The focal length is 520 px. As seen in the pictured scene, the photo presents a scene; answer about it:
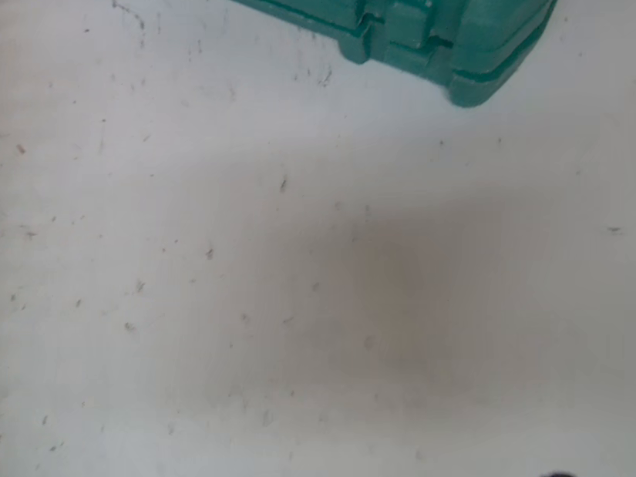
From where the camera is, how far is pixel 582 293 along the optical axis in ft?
0.671

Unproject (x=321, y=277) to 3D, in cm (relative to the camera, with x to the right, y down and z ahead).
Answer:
(0.0, 1.4, 20.9)

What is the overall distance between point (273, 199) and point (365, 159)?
1.64 inches

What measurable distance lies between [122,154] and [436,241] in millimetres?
141

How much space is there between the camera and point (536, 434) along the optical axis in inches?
7.56

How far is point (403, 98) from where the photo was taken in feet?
0.751

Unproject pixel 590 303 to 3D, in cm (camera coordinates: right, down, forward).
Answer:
(9.8, 2.2, 20.4)

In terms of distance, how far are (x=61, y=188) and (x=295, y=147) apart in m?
0.108

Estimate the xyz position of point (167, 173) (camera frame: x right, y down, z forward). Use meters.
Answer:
(-0.067, -0.027, 0.223)

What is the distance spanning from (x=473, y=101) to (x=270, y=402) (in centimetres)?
13.8

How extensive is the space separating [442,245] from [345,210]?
4.0 centimetres

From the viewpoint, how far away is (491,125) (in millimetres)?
224

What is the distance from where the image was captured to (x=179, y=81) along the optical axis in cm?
23.6

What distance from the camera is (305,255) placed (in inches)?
8.33

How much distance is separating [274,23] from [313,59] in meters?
0.027

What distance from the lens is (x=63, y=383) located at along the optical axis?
20.1 centimetres

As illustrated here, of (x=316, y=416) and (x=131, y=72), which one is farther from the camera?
(x=131, y=72)

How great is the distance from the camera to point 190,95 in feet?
0.766

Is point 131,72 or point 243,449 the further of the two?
point 131,72

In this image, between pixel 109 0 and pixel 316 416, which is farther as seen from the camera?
pixel 109 0

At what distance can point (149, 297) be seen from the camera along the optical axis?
0.686 feet
